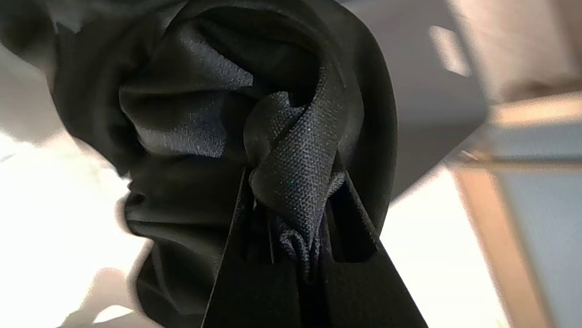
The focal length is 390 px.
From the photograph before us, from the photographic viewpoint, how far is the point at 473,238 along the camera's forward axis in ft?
3.40

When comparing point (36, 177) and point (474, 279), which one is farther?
point (474, 279)

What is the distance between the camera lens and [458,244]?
3.335 ft

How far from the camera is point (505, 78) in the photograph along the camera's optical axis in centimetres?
110.8

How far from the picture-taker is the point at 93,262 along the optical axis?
2.072ft

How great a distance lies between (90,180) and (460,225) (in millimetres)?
875

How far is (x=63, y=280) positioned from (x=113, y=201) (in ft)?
0.49

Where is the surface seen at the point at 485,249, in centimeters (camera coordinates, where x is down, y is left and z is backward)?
(22.1, -50.3, -104.2)

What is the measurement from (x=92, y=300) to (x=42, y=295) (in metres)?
0.08

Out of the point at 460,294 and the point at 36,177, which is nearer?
the point at 36,177

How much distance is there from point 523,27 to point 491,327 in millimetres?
840

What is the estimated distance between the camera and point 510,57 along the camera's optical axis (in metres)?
1.12

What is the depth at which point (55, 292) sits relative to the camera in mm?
604

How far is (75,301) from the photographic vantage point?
61.7 centimetres

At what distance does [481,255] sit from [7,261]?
1063 millimetres

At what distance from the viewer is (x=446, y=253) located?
100.1 centimetres

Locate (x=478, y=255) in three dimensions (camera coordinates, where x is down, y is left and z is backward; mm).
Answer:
(237, -484, -1042)

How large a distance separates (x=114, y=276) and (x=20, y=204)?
193 mm

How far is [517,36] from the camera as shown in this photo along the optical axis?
3.725 feet

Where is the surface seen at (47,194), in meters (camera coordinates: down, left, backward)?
(0.051, 0.403, -0.602)
